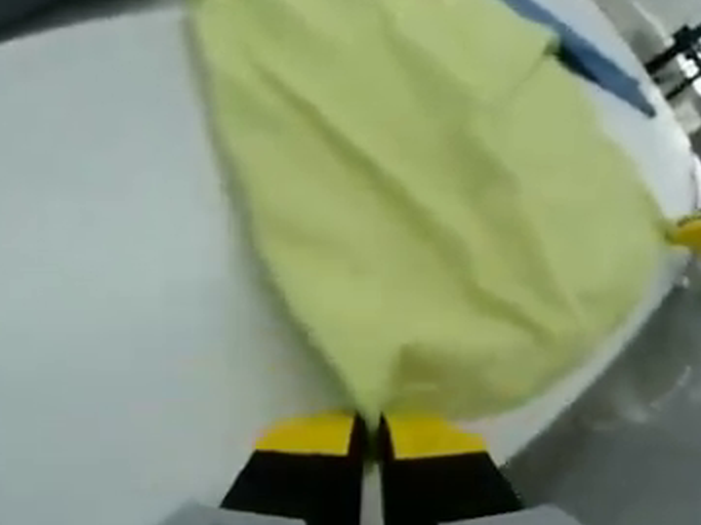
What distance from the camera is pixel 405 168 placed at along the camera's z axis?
0.177m

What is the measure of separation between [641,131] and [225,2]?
493mm

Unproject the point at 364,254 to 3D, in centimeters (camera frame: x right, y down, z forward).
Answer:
(0.5, -0.3, 15.4)

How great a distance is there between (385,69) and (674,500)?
36.8 centimetres

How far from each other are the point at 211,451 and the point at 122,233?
75mm

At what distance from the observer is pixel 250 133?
156mm

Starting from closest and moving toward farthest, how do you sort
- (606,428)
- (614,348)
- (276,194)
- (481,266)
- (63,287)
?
(63,287), (276,194), (481,266), (606,428), (614,348)

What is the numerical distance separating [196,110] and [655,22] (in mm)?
2760

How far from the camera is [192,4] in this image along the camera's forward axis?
0.166 m

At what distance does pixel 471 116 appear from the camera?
0.213 m

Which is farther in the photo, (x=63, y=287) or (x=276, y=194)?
(x=276, y=194)

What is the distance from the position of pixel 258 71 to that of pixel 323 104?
0.109 feet

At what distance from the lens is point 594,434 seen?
7.40 inches

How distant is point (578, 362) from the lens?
195 millimetres

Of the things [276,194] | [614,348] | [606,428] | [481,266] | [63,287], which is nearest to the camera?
[63,287]

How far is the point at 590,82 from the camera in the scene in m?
0.376

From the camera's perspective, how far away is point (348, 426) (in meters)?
0.107

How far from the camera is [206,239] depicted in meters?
0.135

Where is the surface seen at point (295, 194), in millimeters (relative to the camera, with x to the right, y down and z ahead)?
(-20, -25, 152)

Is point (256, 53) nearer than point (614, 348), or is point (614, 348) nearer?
point (256, 53)

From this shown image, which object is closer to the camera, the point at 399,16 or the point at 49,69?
the point at 49,69

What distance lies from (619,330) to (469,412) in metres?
0.150

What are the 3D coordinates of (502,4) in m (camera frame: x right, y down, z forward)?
(0.148, -0.250, 0.328)
